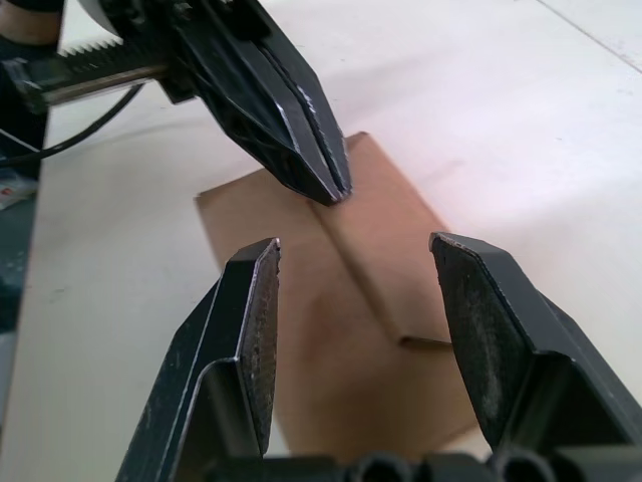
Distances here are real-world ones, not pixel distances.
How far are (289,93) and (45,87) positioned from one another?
0.078m

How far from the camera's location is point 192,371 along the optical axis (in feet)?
0.192

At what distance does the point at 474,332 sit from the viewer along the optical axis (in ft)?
0.248

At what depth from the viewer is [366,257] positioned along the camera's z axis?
110mm

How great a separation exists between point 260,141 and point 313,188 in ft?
0.065

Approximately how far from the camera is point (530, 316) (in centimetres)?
6.3

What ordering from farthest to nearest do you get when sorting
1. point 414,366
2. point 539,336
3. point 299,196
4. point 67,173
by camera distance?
1. point 67,173
2. point 299,196
3. point 414,366
4. point 539,336

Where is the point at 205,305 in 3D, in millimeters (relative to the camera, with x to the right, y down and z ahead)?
(-21, 12, 70)

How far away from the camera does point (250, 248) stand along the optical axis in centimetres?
9.7

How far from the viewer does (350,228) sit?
0.382ft

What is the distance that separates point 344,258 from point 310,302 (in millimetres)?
16

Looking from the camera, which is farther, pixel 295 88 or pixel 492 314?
pixel 295 88

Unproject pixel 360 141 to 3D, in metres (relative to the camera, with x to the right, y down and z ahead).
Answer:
(0.013, -0.034, 0.137)

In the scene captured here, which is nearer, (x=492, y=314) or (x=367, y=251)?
(x=492, y=314)

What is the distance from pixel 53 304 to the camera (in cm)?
18.5

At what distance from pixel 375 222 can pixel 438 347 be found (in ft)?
0.132

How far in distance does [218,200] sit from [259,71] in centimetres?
5.3

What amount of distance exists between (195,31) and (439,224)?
0.298 ft

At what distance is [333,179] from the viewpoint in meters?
0.108

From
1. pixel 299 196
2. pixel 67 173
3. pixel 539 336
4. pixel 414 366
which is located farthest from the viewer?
pixel 67 173

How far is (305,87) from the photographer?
113mm

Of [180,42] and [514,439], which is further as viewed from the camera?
[180,42]

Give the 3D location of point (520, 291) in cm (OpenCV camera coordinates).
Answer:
(3.4, 0.9, 6.8)
